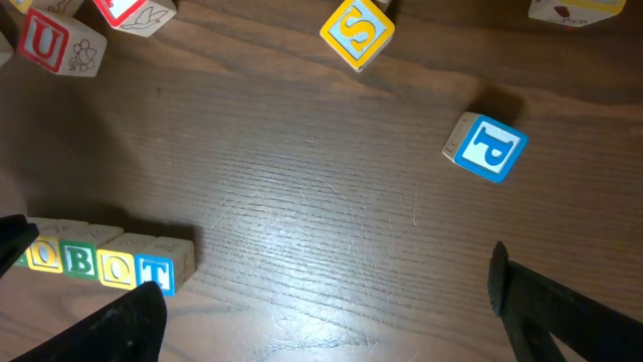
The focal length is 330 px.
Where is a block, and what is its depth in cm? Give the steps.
Location: (485, 145)
Endpoints: (454, 130), (514, 161)
Size in the image = √((514 - 454)² + (161 - 130)²) = 68 px
Real size ≈ 3.8 cm
Depth = focal length × real size / size in the image = 330 × 3.8 / 68 = 18.4 cm
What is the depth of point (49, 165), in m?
0.255
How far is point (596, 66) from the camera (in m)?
0.185
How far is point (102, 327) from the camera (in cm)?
7.1
